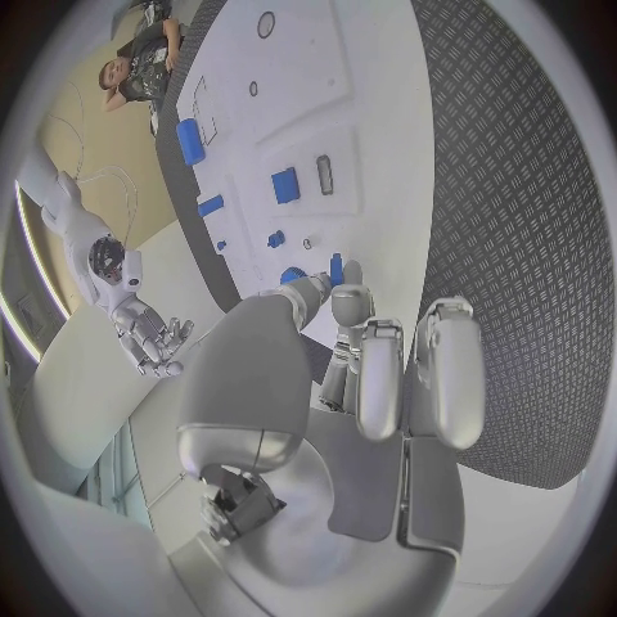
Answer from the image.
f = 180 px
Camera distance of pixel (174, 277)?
1167 mm.
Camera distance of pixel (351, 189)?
111 mm.
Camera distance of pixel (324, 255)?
165 mm.
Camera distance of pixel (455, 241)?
90 mm.
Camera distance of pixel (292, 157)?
123 mm.
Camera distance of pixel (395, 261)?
122 mm.
